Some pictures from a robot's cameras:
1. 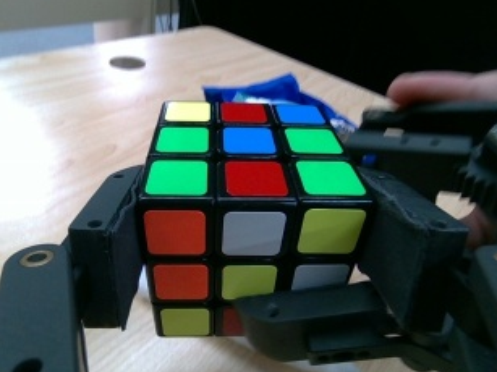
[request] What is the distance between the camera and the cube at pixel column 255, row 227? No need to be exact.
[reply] 8 centimetres
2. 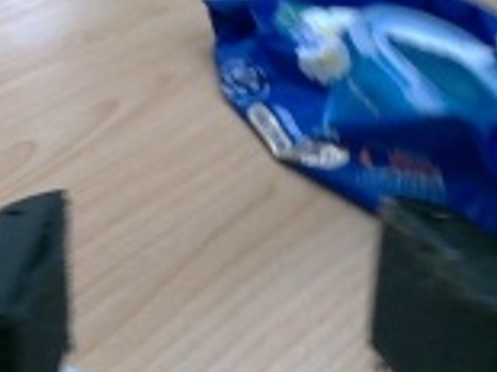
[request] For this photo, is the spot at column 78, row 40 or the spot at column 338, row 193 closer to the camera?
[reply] the spot at column 338, row 193
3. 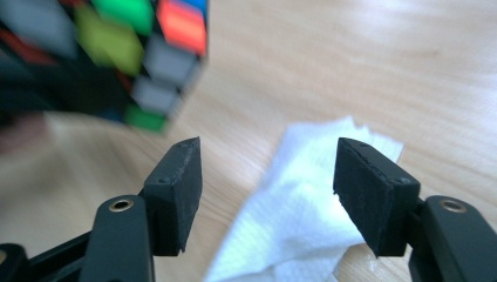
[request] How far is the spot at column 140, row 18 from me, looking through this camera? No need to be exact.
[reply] 8 centimetres
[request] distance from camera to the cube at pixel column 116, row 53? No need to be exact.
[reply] 8 centimetres
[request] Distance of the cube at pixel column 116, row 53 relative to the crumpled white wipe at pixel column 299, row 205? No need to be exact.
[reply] 12 centimetres
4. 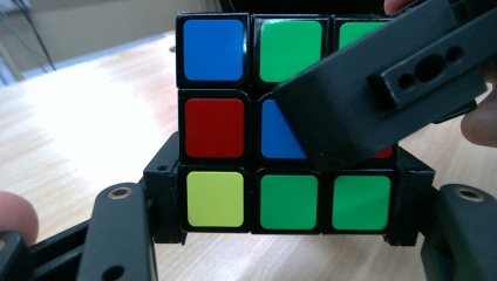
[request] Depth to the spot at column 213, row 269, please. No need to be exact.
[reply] 16 centimetres
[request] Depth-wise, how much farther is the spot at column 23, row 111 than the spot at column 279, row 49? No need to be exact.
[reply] 24 centimetres
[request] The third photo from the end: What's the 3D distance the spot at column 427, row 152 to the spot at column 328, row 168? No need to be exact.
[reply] 4 centimetres
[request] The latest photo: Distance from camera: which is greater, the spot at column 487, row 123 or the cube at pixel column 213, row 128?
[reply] the spot at column 487, row 123
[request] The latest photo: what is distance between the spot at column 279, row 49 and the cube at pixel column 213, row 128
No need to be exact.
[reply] 3 centimetres
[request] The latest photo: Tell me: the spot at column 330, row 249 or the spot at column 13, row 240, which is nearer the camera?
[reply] the spot at column 13, row 240
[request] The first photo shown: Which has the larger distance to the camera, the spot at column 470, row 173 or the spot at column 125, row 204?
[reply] the spot at column 470, row 173
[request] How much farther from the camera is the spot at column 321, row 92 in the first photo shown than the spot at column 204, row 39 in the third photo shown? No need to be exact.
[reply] 41 centimetres
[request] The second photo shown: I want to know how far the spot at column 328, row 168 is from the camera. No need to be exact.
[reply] 28 centimetres
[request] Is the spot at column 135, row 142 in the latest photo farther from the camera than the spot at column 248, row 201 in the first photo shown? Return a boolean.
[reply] true
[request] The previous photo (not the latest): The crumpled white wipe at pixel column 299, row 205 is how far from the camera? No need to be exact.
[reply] 15 centimetres
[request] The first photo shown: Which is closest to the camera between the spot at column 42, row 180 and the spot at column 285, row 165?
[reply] the spot at column 285, row 165
